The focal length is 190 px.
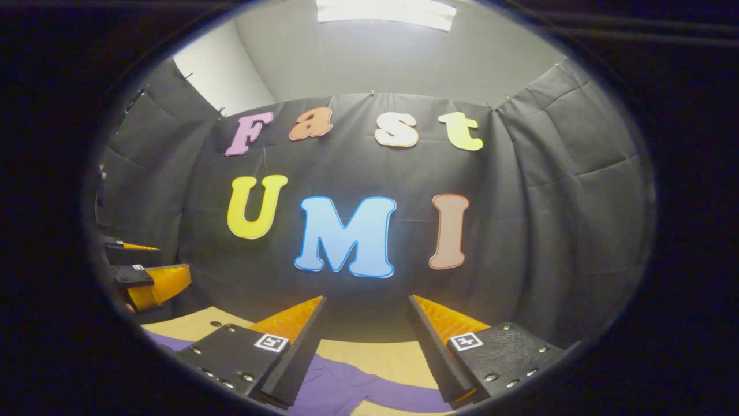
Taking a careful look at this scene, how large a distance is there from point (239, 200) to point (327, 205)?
42.8 centimetres

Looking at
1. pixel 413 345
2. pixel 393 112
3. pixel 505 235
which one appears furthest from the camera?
pixel 393 112

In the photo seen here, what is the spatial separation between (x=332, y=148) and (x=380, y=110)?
0.358 meters

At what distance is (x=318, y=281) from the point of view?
611mm

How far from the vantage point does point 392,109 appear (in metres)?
0.821

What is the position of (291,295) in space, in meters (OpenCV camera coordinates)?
(-0.302, 0.358, 0.599)

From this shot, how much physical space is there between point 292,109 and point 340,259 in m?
0.898

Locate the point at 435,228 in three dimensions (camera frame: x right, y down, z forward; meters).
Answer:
(0.243, 0.065, 0.656)

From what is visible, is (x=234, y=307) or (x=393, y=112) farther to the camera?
(x=393, y=112)

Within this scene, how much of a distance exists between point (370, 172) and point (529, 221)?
2.413 feet

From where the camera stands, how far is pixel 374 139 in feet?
2.484

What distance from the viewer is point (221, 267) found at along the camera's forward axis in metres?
0.618

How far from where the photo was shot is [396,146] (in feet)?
2.455

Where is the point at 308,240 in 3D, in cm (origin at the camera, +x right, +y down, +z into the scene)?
(-22.7, 11.4, 64.1)

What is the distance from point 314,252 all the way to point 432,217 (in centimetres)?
45.8

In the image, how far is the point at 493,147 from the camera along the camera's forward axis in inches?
28.75

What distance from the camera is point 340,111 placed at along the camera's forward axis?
31.58 inches

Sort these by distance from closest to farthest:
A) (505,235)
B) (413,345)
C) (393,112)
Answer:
(413,345)
(505,235)
(393,112)

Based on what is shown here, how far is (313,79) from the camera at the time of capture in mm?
1312

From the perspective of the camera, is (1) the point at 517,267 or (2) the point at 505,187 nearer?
(1) the point at 517,267

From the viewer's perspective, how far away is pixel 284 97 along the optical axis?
1483mm

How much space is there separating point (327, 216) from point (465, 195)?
22.01 inches
